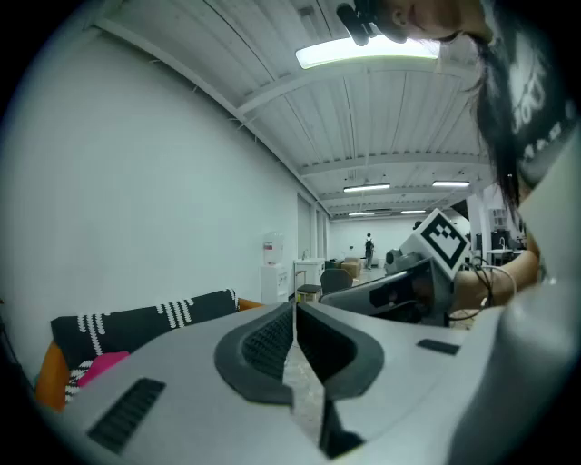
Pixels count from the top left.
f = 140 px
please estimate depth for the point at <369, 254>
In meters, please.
Around 4.619 m.

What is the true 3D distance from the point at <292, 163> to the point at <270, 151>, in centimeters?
Around 60.5 cm.

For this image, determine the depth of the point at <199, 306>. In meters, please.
Around 0.987 m.

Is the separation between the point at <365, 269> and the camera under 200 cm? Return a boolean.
False

